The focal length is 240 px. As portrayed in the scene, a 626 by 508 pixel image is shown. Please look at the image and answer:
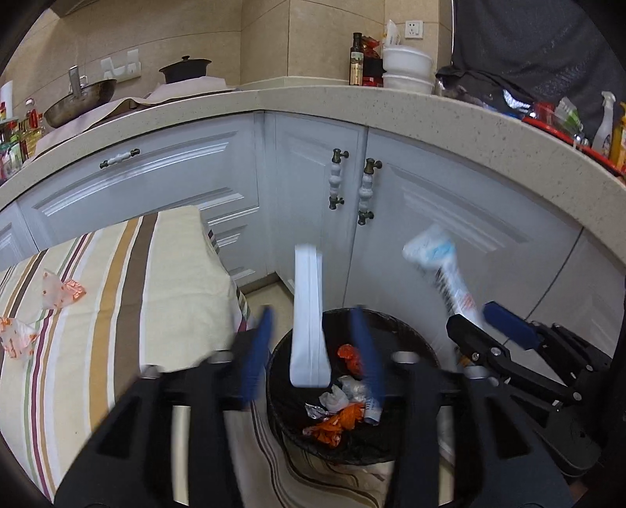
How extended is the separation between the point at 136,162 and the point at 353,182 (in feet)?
1.783

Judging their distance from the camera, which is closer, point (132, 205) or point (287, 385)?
point (287, 385)

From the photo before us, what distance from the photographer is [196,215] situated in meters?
0.334

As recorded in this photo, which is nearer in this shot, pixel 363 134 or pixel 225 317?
pixel 225 317

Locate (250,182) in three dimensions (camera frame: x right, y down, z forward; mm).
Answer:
(-201, -219, 716)

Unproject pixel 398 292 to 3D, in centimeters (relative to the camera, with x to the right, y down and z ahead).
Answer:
(15.3, 7.2, 41.7)

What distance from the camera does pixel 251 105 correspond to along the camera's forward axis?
556 millimetres

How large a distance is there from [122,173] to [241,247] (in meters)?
0.485

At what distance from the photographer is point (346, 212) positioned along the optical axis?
46.5 centimetres

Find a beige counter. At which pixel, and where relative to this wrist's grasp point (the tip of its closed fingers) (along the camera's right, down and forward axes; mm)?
(430, 121), offset (135, -187, 95)

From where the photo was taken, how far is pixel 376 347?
87mm

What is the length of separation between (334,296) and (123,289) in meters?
0.509

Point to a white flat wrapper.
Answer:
[308, 316]

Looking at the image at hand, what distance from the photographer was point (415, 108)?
0.235 m

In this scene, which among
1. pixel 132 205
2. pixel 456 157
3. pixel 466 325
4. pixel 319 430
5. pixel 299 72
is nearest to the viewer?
pixel 466 325

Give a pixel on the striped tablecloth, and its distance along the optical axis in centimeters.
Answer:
(117,312), 17.7 centimeters

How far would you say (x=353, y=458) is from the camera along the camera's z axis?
215mm

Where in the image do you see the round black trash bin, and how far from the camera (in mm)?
(286,422), 260 mm

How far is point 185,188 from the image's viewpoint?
1.948 ft

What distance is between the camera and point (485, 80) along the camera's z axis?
46.0 centimetres

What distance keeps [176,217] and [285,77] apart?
0.603m
